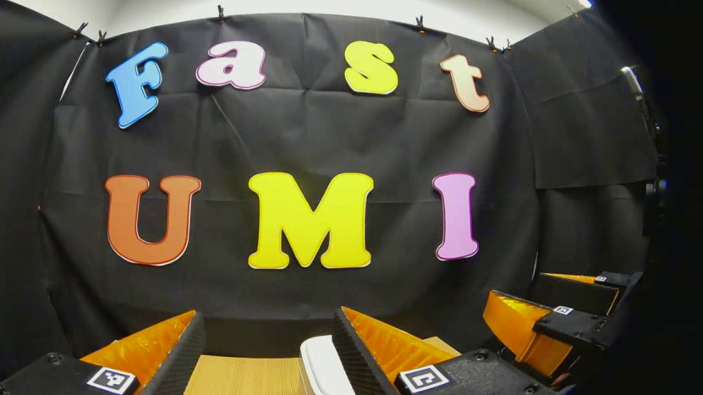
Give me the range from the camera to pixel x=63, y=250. ~16.6 in
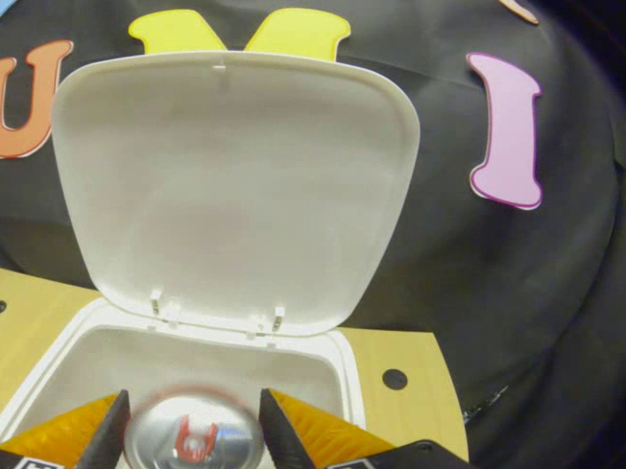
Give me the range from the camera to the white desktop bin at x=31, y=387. ~3.7 in
